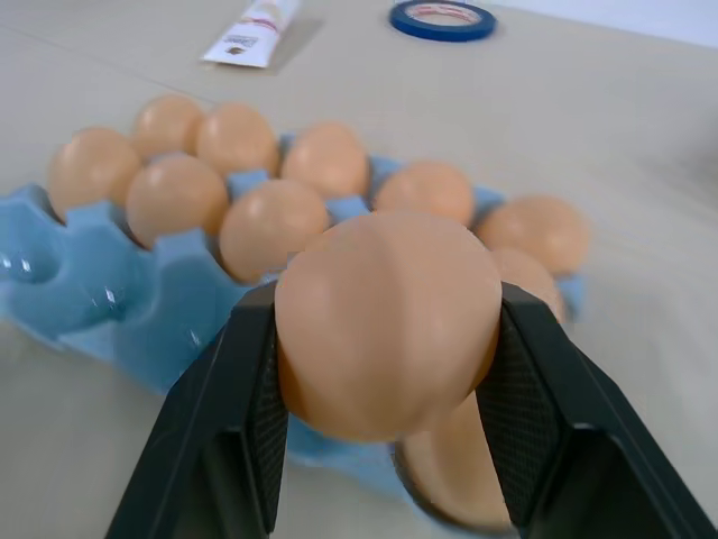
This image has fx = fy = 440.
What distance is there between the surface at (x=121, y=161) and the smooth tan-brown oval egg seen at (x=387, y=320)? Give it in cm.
about 18.0cm
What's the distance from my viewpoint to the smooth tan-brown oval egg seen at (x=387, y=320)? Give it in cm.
about 7.0cm
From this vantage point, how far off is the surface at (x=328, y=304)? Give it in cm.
about 7.3cm
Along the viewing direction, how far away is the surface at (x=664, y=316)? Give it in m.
about 0.193m
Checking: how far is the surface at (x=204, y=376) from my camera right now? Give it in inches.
about 2.6in
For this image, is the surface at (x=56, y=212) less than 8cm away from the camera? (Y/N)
N
